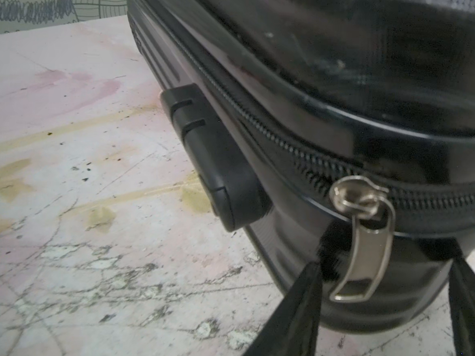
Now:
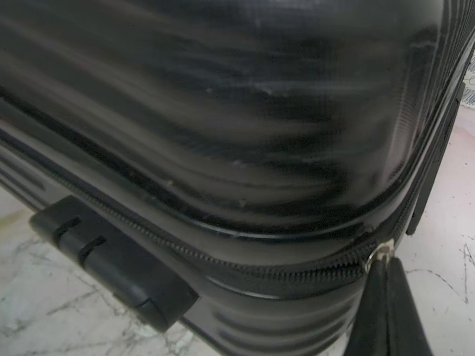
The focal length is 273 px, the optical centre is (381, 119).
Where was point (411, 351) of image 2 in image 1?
on the gripper
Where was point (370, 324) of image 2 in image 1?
on the gripper
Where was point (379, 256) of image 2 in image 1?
on the gripper
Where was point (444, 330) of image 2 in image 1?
out of view
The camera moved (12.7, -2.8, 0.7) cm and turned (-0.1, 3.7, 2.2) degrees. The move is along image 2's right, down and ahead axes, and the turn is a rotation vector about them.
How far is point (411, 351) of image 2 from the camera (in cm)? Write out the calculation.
Match in image 1: it moves with the camera, so can't triangulate
Estimated depth ≈ 5.9 cm
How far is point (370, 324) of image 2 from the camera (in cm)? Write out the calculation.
Match in image 1: it moves with the camera, so can't triangulate
Estimated depth ≈ 6.7 cm
